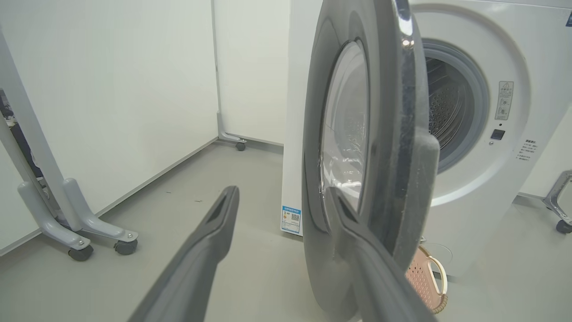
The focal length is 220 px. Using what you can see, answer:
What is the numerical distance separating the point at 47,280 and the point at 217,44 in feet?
3.863

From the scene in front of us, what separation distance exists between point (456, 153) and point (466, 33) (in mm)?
258

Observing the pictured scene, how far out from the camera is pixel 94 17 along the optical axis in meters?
0.602

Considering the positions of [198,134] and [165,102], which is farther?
[198,134]

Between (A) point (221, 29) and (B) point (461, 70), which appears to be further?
(A) point (221, 29)

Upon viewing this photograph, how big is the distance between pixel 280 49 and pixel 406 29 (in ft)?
3.531

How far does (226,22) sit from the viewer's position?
108.9 centimetres

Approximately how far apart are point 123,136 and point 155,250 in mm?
453

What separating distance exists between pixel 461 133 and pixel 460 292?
18.12 inches

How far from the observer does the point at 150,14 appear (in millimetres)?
769

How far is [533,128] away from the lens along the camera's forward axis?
42.8 centimetres

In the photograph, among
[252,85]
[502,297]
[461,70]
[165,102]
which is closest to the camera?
[461,70]

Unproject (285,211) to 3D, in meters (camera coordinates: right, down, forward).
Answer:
(-0.006, 0.135, 0.730)

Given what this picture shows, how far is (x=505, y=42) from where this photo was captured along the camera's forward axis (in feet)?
1.275

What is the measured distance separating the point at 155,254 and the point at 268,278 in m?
0.330

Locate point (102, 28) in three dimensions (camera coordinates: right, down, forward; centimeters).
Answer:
(-56.9, -43.8, 63.3)

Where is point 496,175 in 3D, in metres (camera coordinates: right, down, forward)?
(0.482, 0.009, 0.490)

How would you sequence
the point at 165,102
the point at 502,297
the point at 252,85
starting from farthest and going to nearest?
the point at 252,85
the point at 165,102
the point at 502,297

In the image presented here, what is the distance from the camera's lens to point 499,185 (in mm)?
498

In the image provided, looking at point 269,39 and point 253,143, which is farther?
point 253,143

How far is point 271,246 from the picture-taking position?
2.264 feet

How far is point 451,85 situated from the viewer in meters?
0.463

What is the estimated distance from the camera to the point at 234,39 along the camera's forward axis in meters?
1.116
